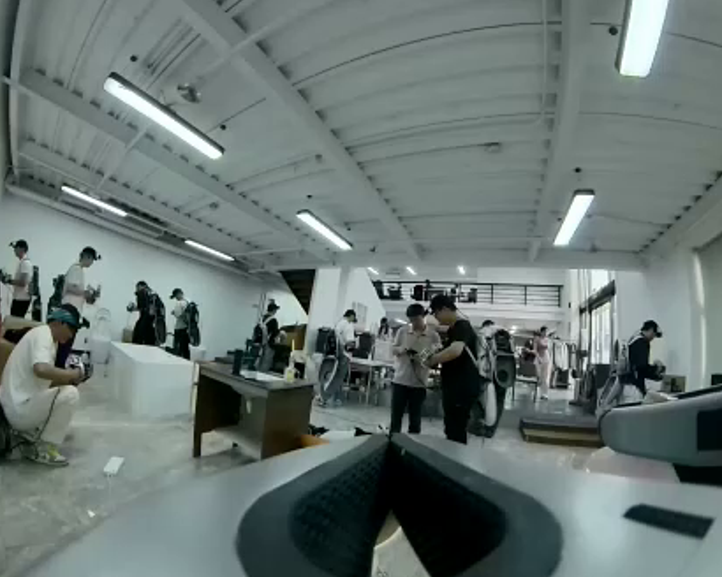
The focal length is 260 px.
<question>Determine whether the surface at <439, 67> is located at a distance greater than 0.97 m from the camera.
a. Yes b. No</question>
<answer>a</answer>
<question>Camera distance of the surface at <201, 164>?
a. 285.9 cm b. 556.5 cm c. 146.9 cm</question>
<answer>a</answer>
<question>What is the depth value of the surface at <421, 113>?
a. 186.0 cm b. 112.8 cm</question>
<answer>a</answer>
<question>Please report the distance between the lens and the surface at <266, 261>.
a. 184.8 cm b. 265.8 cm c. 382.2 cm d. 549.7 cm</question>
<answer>d</answer>
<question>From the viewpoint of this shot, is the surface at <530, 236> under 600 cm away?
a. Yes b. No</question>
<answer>a</answer>
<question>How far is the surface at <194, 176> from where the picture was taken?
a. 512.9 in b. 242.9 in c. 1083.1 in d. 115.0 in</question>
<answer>d</answer>
